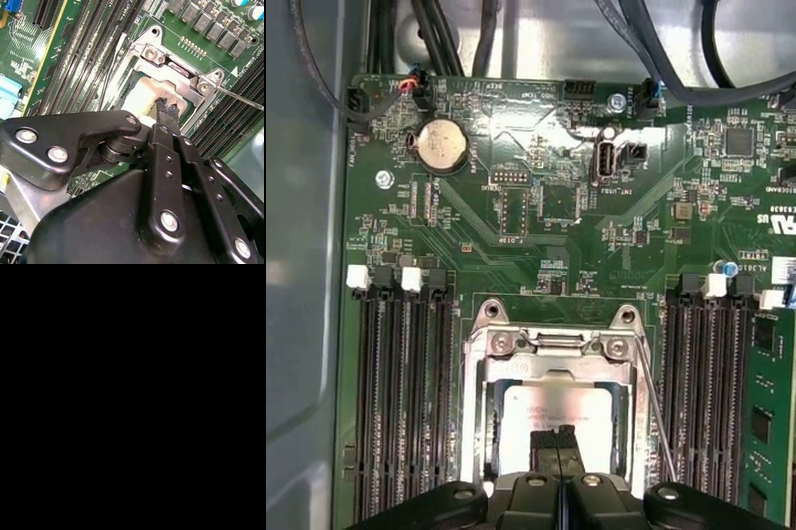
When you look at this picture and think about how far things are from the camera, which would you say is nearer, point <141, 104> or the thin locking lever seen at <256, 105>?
The thin locking lever seen at <256, 105>.

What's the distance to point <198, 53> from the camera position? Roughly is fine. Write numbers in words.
Fifteen centimetres.

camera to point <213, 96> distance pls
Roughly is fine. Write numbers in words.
Seventeen centimetres.

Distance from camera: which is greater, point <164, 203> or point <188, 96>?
Point <188, 96>.

